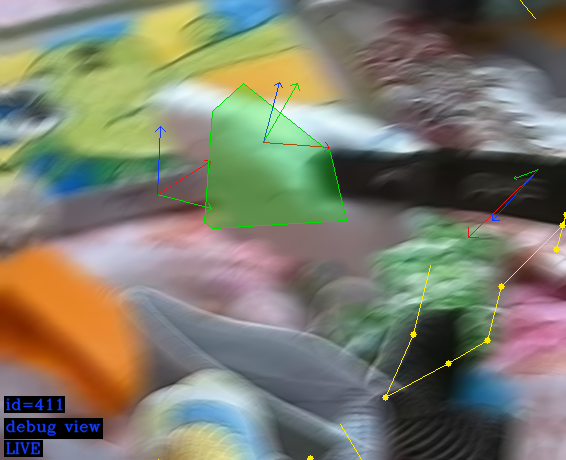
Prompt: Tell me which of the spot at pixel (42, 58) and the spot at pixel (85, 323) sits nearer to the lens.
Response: The spot at pixel (85, 323).

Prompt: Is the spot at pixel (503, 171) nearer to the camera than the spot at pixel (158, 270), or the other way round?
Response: The spot at pixel (503, 171).

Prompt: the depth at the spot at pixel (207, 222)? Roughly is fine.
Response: Roughly 44cm.

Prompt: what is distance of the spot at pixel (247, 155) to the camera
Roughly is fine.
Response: Roughly 25cm.

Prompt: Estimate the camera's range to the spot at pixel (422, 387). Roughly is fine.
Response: Roughly 32cm.

